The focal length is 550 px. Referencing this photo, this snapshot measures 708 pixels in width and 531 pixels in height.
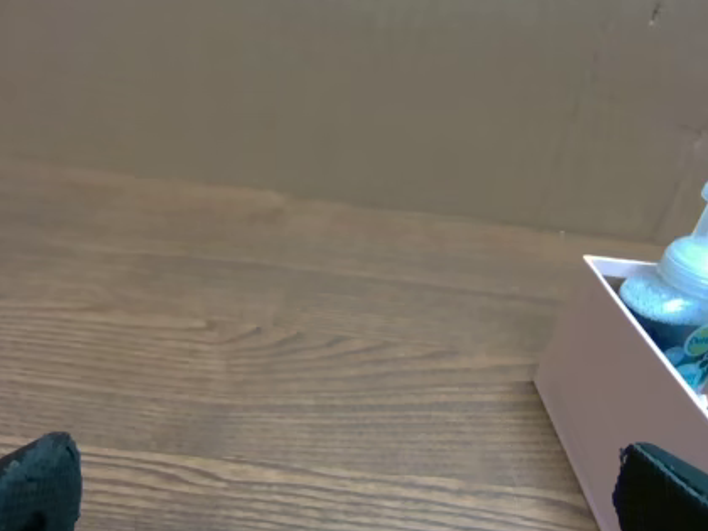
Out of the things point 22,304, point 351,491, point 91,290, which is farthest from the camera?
point 91,290

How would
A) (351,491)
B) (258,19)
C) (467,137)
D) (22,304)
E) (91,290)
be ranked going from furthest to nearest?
(467,137) > (258,19) > (91,290) > (22,304) > (351,491)

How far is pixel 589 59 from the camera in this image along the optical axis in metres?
0.540

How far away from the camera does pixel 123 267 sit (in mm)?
444

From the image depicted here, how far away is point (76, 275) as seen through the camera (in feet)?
1.388

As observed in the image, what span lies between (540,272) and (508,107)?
0.572 feet

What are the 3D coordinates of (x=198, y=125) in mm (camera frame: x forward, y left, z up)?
(579, 165, 148)

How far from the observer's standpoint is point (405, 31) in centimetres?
52.9

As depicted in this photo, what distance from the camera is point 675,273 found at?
0.301m

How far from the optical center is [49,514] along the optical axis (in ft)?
0.280

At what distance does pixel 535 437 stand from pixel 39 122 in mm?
571

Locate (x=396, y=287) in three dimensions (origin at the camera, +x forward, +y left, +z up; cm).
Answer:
(47.4, -3.7, -1.9)

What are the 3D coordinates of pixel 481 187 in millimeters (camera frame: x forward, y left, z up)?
(611, -142, 86)

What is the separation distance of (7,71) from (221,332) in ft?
1.292

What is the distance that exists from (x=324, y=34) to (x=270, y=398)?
14.28 inches

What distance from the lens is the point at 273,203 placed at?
591 mm

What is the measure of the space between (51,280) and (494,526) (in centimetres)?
35.3

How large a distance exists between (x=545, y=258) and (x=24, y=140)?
1.873 feet

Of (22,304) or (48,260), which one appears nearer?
(22,304)

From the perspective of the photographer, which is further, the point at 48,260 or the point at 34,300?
the point at 48,260

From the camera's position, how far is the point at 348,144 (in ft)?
1.925

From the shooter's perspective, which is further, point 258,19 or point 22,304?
point 258,19

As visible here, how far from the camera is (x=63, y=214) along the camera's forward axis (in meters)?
0.505
